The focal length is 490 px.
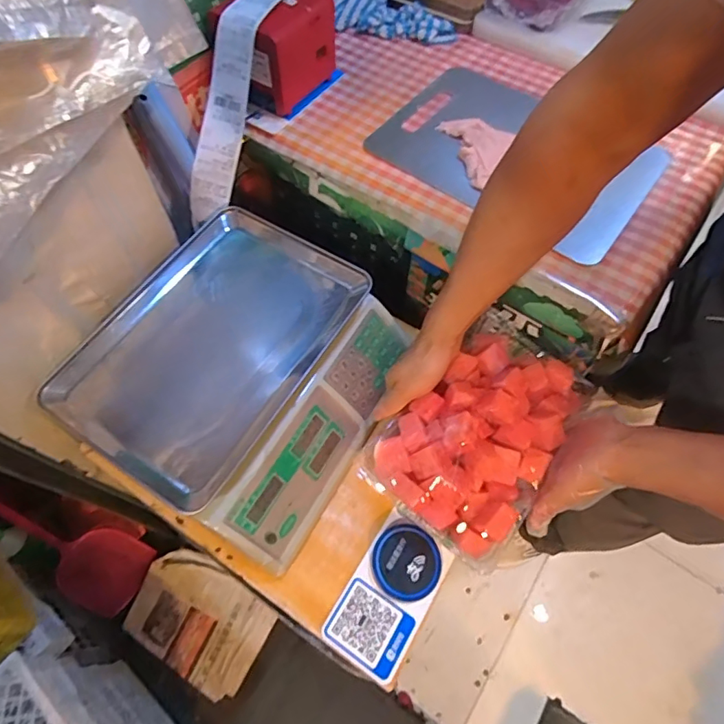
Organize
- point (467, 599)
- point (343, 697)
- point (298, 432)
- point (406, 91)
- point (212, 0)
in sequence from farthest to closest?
point (467, 599) > point (343, 697) > point (406, 91) > point (212, 0) > point (298, 432)

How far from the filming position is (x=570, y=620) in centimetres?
114.7

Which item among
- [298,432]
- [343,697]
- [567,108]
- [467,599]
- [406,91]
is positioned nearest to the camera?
[567,108]

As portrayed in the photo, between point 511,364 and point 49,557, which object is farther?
point 49,557

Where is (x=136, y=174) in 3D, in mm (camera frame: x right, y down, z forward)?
(-263, -220, 557)

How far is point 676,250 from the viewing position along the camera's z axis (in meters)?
0.570

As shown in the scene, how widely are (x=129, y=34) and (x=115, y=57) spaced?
0.85 inches

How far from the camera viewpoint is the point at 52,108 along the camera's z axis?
13.51 inches

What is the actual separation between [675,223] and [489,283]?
0.945 ft

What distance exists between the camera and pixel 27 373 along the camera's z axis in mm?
534

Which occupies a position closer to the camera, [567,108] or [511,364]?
[567,108]

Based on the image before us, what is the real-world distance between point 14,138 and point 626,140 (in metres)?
0.427

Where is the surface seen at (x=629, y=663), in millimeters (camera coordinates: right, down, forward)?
(576, 648, 1117)

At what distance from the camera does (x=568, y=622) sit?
114.5cm

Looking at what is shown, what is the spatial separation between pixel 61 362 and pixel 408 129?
1.753ft

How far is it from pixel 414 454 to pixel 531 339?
25.6cm

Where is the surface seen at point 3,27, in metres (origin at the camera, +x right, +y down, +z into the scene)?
(-0.183, -0.171, 0.238)

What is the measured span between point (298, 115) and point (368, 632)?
65.4 centimetres

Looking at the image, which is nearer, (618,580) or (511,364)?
(511,364)

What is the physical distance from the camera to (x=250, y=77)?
0.617m

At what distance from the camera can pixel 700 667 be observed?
111.7 cm

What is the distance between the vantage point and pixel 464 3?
0.754 meters

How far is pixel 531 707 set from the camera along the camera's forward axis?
1074mm
